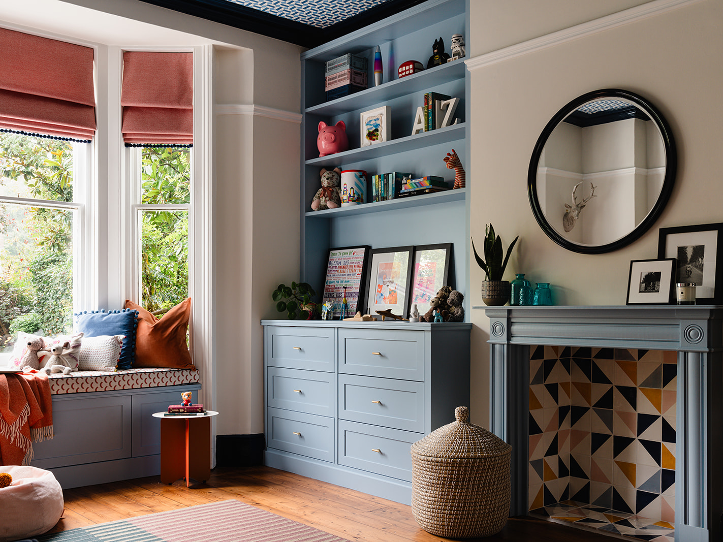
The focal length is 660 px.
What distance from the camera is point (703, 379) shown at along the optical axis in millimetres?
2487

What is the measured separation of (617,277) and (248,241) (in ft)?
7.65

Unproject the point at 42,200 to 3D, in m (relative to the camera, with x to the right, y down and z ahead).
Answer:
(-1.98, -0.44, 4.06)

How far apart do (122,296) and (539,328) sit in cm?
265

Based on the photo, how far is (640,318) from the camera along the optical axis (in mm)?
2650

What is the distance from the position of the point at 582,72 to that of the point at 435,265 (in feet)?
4.42

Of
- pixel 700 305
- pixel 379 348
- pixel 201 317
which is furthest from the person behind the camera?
pixel 201 317

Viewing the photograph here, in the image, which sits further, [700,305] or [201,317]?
[201,317]

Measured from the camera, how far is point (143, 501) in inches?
132

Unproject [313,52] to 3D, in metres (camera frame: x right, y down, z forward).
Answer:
(-0.33, -1.49, 4.48)

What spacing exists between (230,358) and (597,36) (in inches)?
111

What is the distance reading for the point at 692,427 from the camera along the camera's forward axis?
2.52 metres

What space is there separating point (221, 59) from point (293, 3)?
0.63m

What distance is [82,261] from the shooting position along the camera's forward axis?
13.7ft

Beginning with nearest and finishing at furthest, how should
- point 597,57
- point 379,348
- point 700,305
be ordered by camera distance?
point 700,305, point 597,57, point 379,348

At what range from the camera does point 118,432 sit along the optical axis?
378 cm

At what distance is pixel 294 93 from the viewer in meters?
4.57

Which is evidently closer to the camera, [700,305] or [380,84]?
[700,305]

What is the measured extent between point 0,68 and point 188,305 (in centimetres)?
177

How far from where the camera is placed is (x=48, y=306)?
4071 mm

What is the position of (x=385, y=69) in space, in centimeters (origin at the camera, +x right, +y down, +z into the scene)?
(16, -132, 431)

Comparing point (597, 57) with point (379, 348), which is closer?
point (597, 57)

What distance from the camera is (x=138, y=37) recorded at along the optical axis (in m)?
4.10
